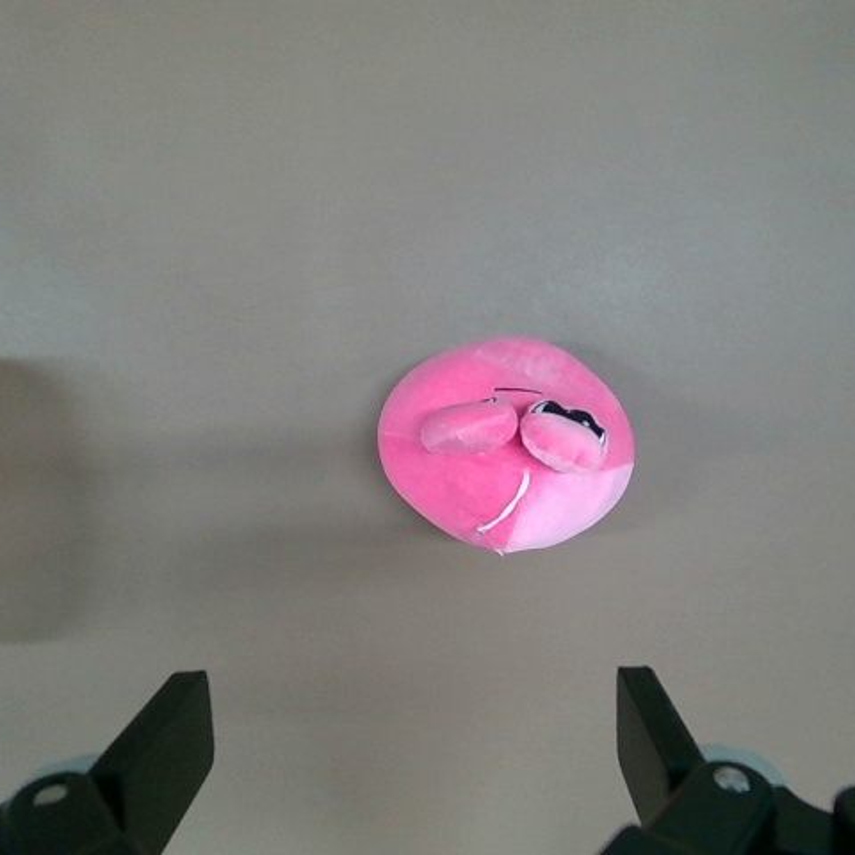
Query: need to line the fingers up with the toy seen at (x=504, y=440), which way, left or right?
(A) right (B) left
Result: (A)
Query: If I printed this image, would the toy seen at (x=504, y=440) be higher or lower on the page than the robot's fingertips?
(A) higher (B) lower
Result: (A)
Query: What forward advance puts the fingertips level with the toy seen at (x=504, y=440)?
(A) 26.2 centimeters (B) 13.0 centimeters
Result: (A)
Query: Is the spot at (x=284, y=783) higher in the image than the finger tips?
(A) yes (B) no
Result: (B)
